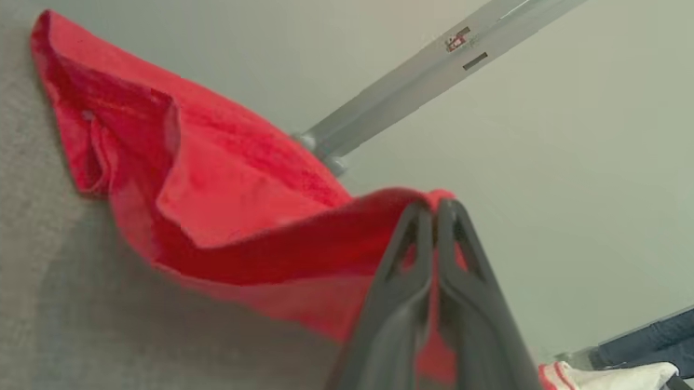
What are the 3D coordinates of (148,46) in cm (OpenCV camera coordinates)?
(-22.1, -16.9, 54.9)

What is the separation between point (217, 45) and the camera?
0.55 m

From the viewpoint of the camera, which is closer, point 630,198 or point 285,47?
point 285,47

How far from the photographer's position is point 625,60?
58.9 centimetres

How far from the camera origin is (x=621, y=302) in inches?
41.67

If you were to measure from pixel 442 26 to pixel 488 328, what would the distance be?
539 mm

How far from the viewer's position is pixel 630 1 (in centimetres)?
53.0

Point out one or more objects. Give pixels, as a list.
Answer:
- garment (196, 187)

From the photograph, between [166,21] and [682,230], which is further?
[682,230]

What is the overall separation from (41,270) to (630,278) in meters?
1.13

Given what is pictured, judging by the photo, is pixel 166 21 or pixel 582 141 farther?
pixel 582 141

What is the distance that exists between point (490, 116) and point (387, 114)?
155 mm

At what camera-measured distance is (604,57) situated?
0.58m

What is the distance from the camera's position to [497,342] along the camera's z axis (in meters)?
0.07

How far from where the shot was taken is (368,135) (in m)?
0.67

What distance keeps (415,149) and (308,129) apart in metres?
0.17

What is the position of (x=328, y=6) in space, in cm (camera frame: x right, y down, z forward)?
(-2.0, -21.4, 52.4)

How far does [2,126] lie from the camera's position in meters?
0.21
